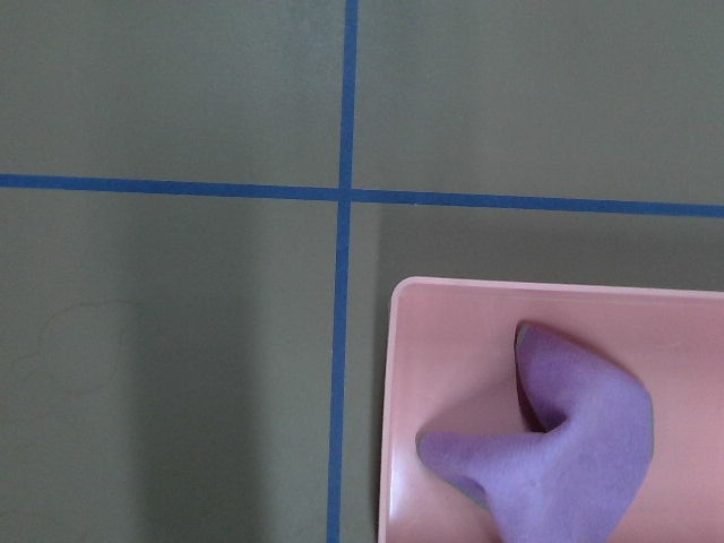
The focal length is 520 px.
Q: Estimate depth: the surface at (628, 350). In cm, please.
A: Approx. 42.3 cm
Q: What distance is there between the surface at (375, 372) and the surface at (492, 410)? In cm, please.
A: Approx. 9.9 cm
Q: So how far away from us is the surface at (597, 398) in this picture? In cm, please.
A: Approx. 37.0 cm
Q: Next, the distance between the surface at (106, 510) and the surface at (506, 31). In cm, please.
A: Approx. 49.2 cm
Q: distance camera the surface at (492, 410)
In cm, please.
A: Approx. 41.7 cm
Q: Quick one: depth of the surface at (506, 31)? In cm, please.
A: Approx. 42.3 cm
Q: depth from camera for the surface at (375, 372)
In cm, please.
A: Approx. 41.4 cm
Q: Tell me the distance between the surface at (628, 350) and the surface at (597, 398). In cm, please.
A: Approx. 7.6 cm
